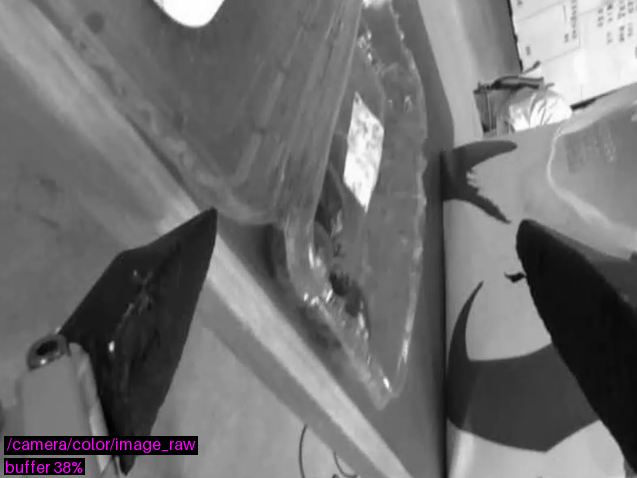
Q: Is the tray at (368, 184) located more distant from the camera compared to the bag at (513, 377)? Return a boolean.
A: False
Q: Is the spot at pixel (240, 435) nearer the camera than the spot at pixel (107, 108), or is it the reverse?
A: spot at pixel (107, 108)
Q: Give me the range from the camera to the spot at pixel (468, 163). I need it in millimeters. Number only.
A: 421
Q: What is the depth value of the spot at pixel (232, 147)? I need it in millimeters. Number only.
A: 157
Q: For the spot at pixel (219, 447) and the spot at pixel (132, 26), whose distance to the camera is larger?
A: spot at pixel (219, 447)
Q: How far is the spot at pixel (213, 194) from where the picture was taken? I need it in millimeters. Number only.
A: 145
